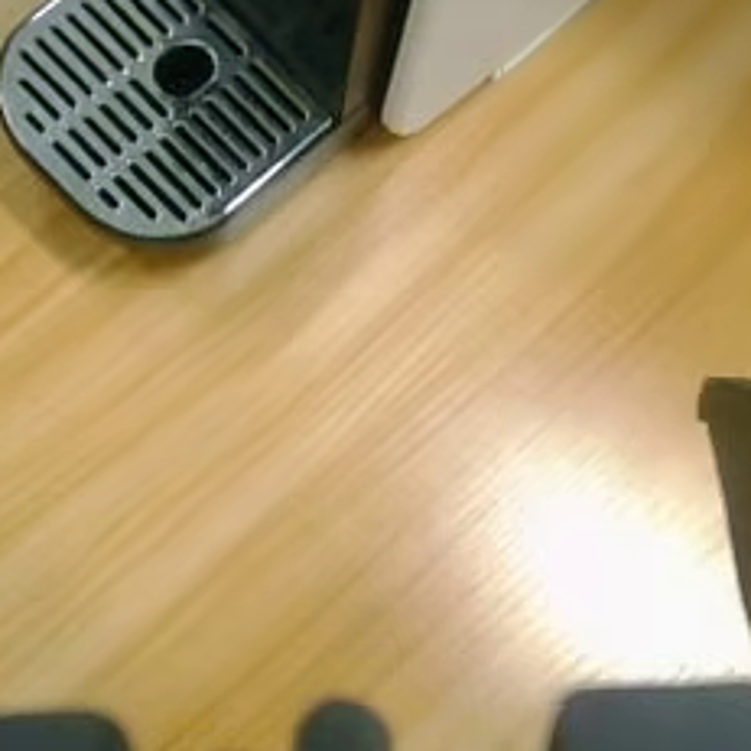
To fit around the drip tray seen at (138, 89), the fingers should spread 8.4 centimetres.
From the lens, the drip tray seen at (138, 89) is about 28.5 centimetres away.
